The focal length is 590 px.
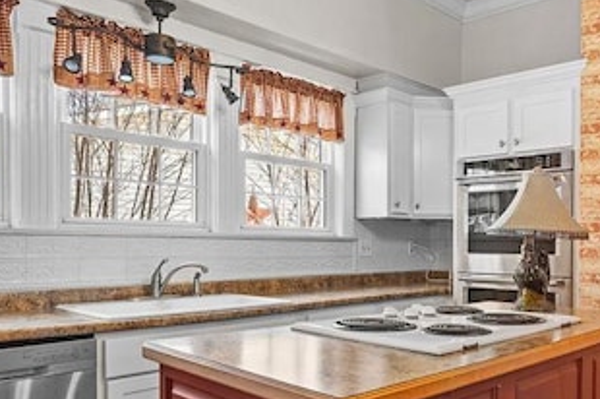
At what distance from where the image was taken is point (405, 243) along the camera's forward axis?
4576 mm

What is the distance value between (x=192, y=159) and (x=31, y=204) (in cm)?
90

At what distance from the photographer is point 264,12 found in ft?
11.2

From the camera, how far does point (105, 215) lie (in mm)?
3221

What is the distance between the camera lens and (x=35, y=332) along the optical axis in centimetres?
220

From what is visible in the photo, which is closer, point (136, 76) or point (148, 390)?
point (148, 390)

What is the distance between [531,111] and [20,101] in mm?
2694

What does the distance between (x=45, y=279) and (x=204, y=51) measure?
1.43 metres

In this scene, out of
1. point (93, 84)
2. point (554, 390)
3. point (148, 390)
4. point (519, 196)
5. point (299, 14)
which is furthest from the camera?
point (299, 14)

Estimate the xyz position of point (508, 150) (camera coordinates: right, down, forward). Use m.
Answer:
(1.33, -0.32, 3.64)

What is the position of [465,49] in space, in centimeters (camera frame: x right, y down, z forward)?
(136, -121, 476)

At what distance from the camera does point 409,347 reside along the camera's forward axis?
145 centimetres

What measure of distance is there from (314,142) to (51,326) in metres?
2.35

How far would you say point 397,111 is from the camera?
417 centimetres

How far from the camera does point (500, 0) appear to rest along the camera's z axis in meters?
4.48

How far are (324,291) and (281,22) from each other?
5.42 feet

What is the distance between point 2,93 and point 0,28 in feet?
0.91

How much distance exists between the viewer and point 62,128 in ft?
10.0

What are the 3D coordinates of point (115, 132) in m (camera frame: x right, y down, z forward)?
(-0.89, -0.32, 3.25)

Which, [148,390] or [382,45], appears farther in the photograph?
[382,45]

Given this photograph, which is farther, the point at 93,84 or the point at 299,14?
the point at 299,14

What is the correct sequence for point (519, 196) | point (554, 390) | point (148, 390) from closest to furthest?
point (554, 390) → point (519, 196) → point (148, 390)

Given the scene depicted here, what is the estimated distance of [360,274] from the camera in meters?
4.25
